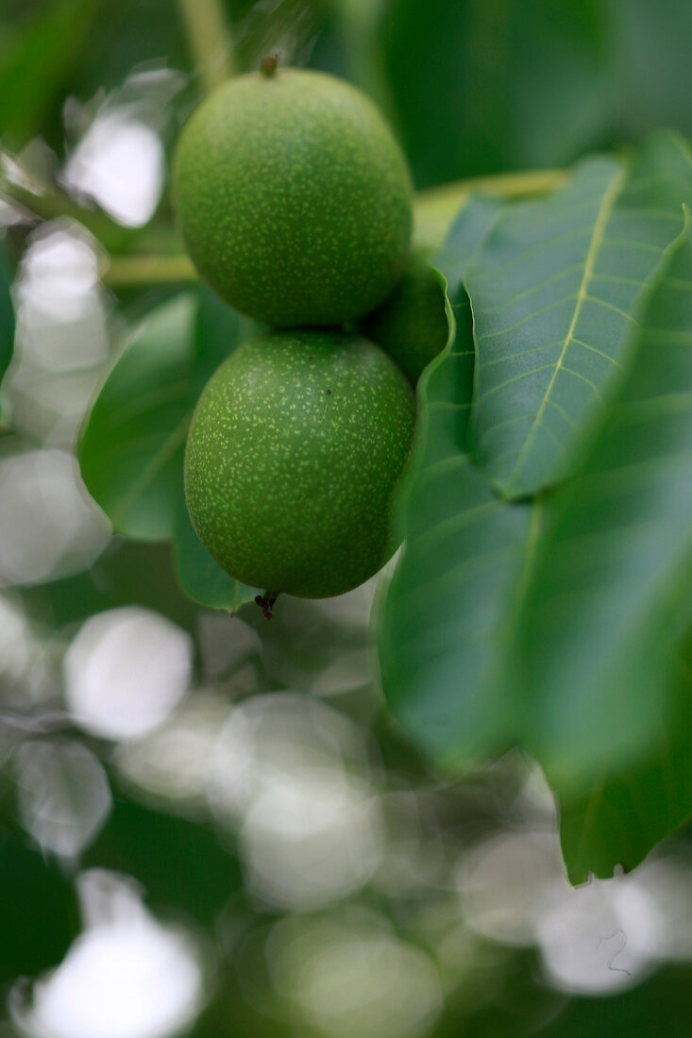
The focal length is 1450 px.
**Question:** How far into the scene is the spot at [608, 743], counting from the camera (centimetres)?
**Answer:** ~19.9 cm

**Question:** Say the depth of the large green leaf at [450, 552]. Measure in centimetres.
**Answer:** ~22.4 cm

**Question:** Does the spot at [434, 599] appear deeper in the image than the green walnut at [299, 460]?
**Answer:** No

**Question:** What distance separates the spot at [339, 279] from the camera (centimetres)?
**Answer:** ~28.4 cm

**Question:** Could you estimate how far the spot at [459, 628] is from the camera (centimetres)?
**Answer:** ~21.8 cm

